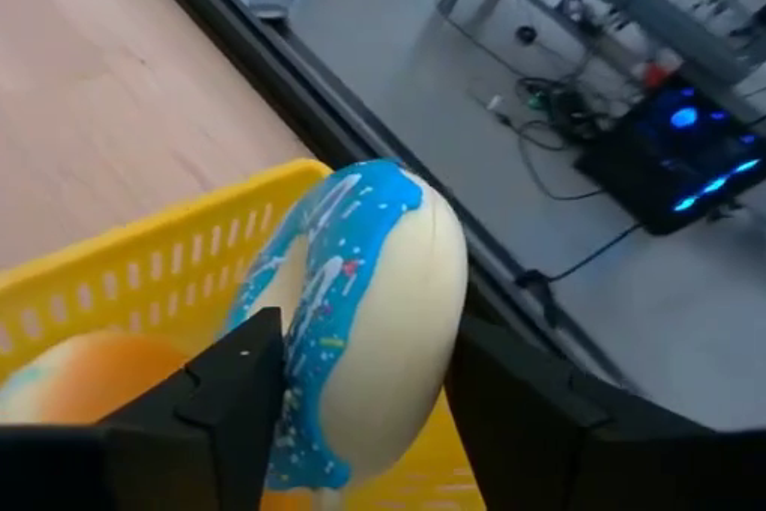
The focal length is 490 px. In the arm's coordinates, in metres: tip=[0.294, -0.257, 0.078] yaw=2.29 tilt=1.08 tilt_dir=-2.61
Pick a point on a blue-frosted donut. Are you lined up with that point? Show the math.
Blue-frosted donut: at (364, 323)
Where the gripper would land if it went straight down: (359, 326)
Offset right in the image ≈ -0.009 m
Offset up in the image ≈ -0.013 m
Image right, in the arm's axes = (cos(yaw), sin(yaw)) = (cos(2.29), sin(2.29)) = (-0.659, 0.752)
Image up, in the arm's axes = (-sin(yaw), cos(yaw)) = (-0.752, -0.659)
Move = offset right × image right + offset up × image up = -0.009 × (-0.659, 0.752) + (-0.013) × (-0.752, -0.659) = (0.016, 0.002) m
Goal = tip + move = (0.294, -0.257) + (0.016, 0.002) = (0.310, -0.255) m
Length of the move = √(0.016² + 0.002²) = 0.016 m
Lined up (within 0.02 m)? 0.016 < 0.02, so yes
